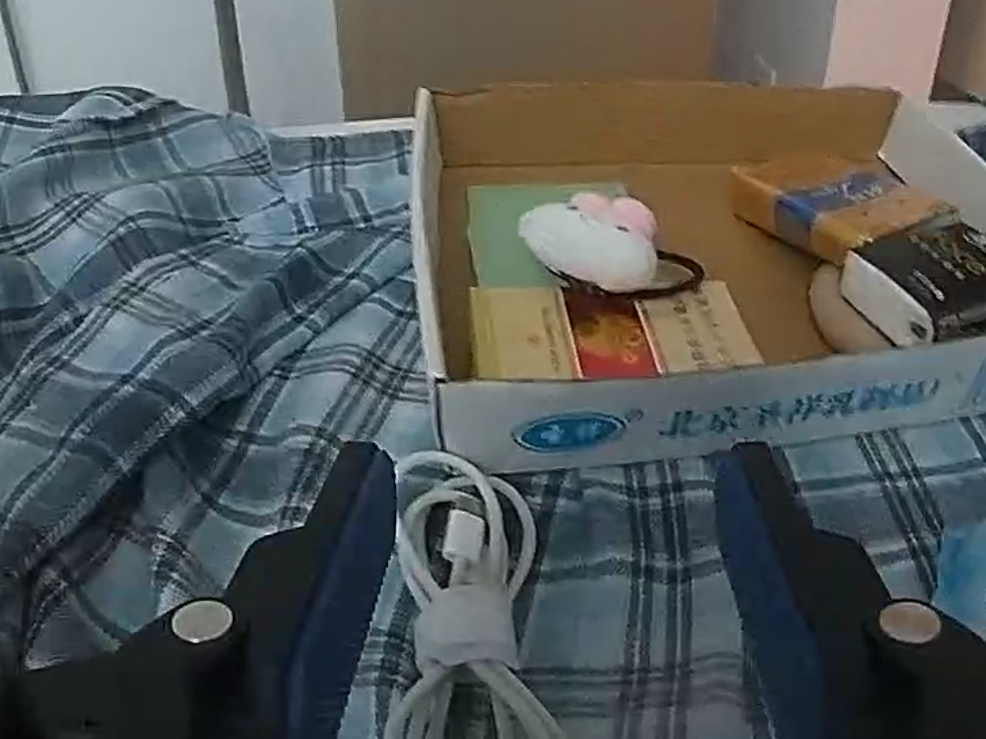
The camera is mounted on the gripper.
Q: Which one is closer up, the blue plaid cloth or the cardboard box? Tell me briefly.
A: Looks like the blue plaid cloth.
Q: Length of the straight line joining the white plush toy @ (597, 240) and the cardboard box @ (672, 142)? Answer in a sentence.
A: My estimate is 0.145 m.
Q: please estimate depth for the white plush toy
Tell me briefly.
A: About 0.258 m.
